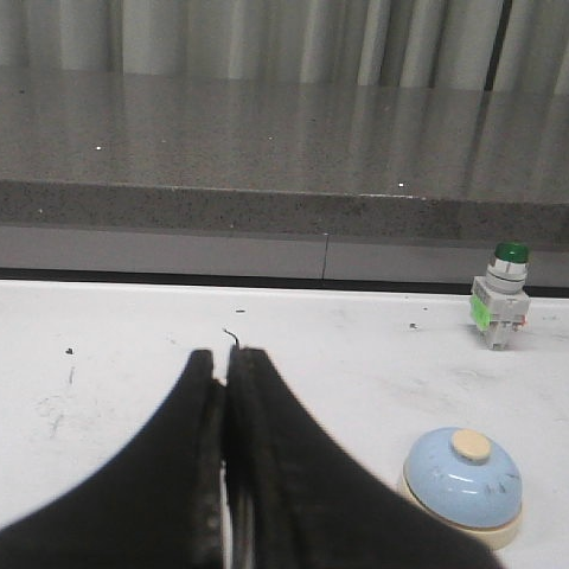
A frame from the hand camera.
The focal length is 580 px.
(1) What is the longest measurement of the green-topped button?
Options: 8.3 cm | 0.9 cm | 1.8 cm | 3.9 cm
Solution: 8.3 cm
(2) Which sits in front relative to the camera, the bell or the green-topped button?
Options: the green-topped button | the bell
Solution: the bell
